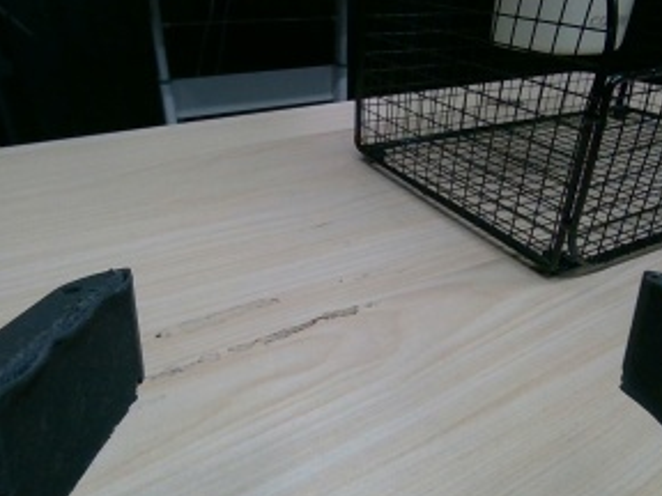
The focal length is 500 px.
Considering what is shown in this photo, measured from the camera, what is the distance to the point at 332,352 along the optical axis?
211 mm

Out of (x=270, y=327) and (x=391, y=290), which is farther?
(x=391, y=290)

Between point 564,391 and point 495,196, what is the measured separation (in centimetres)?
18.1

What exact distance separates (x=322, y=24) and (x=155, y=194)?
5.973 ft

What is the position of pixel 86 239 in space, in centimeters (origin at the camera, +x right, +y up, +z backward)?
(-14.7, 0.5, -30.1)

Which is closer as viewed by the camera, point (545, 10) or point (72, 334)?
point (72, 334)

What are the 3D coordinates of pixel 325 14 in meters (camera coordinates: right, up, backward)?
(-0.022, 0.918, -1.967)

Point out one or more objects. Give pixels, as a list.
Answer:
- basket (562, 173)

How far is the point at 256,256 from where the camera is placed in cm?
28.1

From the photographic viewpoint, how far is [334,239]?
0.295 metres

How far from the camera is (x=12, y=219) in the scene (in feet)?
1.076

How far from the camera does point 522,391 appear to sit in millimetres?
188

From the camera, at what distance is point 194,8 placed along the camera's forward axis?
5.798 feet

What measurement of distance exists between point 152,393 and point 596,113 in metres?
0.217

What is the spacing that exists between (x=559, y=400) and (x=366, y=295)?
0.098m

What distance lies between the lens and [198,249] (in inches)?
11.39

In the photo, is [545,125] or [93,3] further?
[93,3]

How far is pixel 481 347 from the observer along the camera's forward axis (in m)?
0.210
